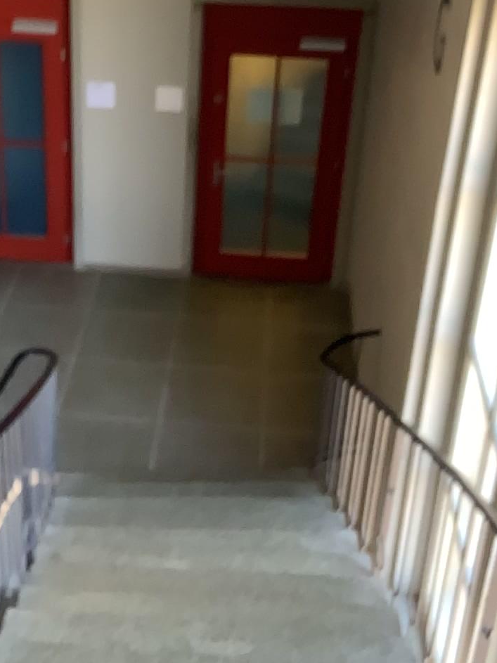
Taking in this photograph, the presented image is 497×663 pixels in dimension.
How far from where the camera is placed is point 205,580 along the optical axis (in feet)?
16.4

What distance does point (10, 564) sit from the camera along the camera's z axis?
4.79 m

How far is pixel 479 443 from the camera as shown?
15.7 feet

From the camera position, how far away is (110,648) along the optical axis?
419cm

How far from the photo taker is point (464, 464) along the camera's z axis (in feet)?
15.7

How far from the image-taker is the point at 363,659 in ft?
14.3
